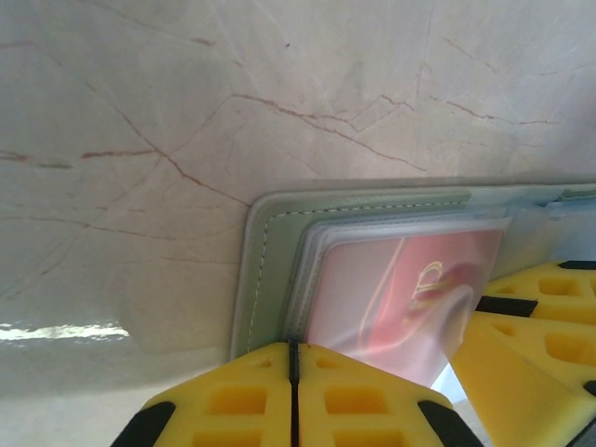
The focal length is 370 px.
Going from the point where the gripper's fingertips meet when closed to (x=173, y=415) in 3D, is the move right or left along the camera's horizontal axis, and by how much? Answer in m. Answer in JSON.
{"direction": "left", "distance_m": 0.020}

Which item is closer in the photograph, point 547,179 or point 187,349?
point 187,349

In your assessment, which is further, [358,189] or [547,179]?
[547,179]

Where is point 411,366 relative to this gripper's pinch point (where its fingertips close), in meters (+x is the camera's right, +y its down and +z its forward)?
(0.037, 0.011, 0.025)

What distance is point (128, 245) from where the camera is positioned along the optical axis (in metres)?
0.063

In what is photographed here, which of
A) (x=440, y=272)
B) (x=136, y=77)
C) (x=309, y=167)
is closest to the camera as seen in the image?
(x=136, y=77)

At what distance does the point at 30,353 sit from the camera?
0.066 meters

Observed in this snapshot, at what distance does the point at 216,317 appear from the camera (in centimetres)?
8.2

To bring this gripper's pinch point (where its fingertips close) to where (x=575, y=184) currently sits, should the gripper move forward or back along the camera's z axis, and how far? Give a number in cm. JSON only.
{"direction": "forward", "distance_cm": 2.6}

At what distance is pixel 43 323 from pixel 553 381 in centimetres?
10.3

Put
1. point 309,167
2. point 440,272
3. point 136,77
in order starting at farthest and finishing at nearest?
point 440,272 > point 309,167 > point 136,77

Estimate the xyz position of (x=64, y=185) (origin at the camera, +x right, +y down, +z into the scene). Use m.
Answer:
(-0.033, -0.006, 0.053)

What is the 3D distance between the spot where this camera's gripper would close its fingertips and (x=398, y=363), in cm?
4.0

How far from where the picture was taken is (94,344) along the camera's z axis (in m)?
0.072

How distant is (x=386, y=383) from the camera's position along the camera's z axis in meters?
0.068

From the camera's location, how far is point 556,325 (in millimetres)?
94

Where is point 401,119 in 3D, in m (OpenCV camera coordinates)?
(0.022, -0.021, 0.074)

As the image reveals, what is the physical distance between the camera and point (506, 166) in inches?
3.86

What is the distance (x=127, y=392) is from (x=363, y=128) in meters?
0.078

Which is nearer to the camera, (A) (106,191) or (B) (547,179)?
(A) (106,191)

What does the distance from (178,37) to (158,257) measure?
37 mm

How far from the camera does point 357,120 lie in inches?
2.71

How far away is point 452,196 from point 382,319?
3.8 cm

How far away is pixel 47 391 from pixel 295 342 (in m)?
0.053

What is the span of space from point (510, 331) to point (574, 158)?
5.8 cm

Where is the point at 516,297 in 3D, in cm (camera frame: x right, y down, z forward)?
(6.6, 2.1, 10.6)

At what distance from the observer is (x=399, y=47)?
0.210 feet
